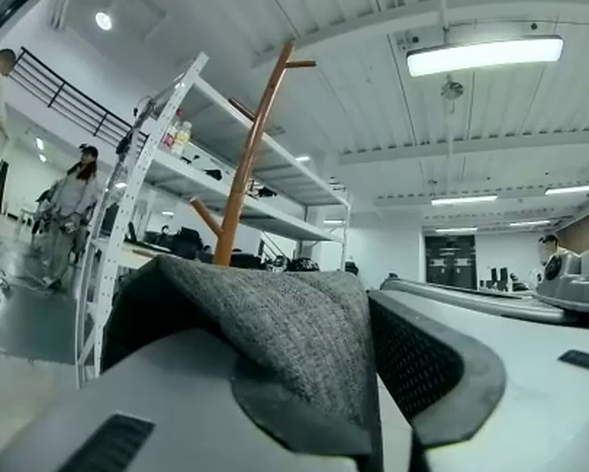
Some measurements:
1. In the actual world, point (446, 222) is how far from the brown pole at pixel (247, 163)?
4.589 m
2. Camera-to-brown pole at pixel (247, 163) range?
0.420 m
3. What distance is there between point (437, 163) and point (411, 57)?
1.946 m
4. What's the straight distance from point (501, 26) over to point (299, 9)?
1.401 m
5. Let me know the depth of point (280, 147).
1.270 m
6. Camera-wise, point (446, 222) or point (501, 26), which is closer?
point (501, 26)
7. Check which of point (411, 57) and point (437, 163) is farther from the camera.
point (437, 163)
